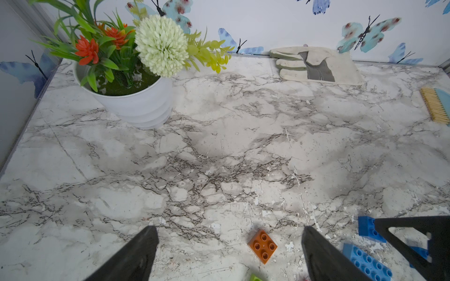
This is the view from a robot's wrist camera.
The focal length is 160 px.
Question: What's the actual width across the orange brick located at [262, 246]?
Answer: 32 mm

